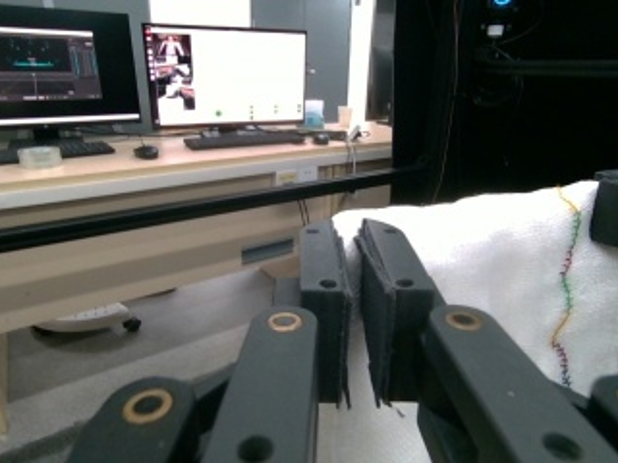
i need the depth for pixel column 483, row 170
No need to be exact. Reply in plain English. Around 1.4 meters.
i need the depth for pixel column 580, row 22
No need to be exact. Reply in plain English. Around 1.1 meters.
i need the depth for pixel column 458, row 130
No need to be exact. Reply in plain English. Around 1.3 meters.
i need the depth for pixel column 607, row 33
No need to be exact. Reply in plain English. Around 1.0 meters.
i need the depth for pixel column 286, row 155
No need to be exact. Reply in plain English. Around 1.4 meters.
